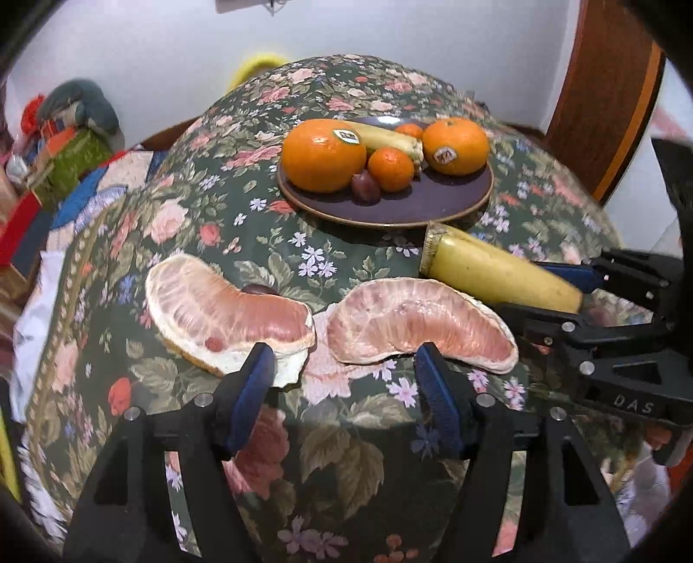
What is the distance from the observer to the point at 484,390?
11.3 centimetres

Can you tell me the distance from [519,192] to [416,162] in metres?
0.117

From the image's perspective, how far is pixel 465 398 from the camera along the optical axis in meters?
0.076

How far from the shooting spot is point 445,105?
0.386 meters

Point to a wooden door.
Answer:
[607,100]

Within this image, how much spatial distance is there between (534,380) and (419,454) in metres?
0.076

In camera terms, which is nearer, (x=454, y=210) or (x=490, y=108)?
(x=454, y=210)

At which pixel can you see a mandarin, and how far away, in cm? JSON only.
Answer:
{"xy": [390, 169], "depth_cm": 18.6}

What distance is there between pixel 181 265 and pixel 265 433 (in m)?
0.111

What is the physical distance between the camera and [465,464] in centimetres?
9.1

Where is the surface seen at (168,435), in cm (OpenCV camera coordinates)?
(-5.6, 4.8, 5.8)

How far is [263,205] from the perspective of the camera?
0.196 metres

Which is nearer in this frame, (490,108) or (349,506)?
(349,506)

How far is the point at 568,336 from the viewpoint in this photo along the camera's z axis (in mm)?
86

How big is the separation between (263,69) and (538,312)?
4.844ft

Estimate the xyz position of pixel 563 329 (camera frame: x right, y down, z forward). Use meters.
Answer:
(0.097, 0.022, 0.089)

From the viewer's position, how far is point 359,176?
0.186m

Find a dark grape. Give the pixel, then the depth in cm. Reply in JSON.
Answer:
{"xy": [256, 289], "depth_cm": 15.2}

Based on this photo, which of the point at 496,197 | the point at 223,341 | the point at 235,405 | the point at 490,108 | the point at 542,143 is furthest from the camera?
the point at 542,143

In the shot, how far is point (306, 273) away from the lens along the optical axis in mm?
169
